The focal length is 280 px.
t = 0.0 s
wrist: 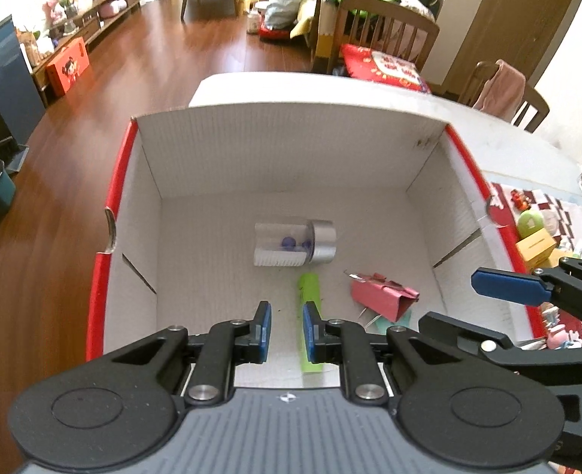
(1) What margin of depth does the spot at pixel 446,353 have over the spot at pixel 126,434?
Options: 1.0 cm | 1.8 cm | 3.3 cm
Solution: 3.3 cm
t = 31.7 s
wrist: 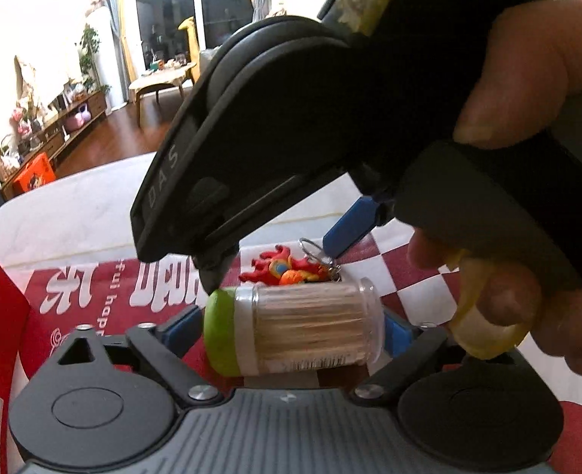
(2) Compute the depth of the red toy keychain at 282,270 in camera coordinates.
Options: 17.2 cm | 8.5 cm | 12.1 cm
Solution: 17.2 cm
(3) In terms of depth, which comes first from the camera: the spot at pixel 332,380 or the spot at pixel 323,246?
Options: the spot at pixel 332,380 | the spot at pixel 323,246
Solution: the spot at pixel 332,380
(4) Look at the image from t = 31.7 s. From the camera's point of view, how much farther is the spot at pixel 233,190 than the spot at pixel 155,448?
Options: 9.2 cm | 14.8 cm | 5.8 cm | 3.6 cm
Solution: 3.6 cm
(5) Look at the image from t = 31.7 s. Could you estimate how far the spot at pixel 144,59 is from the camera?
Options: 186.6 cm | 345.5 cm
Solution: 345.5 cm
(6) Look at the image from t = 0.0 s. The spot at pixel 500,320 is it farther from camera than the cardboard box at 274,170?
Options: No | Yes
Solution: No
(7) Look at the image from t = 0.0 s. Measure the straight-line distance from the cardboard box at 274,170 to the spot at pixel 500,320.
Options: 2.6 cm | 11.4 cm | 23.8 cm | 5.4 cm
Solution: 23.8 cm
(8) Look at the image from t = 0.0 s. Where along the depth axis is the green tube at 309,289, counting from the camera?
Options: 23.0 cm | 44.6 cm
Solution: 23.0 cm
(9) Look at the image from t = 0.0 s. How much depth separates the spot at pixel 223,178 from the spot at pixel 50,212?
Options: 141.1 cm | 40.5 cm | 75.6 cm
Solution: 75.6 cm
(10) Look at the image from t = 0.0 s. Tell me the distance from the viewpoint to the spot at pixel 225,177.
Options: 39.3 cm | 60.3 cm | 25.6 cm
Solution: 25.6 cm
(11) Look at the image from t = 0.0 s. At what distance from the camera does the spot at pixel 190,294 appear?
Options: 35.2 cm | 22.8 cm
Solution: 22.8 cm
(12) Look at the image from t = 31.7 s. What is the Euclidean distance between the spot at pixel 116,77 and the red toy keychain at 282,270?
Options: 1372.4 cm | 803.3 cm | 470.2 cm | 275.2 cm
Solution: 470.2 cm
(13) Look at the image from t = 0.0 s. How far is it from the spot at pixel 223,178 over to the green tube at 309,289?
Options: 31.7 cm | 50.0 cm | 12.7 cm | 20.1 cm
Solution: 12.7 cm
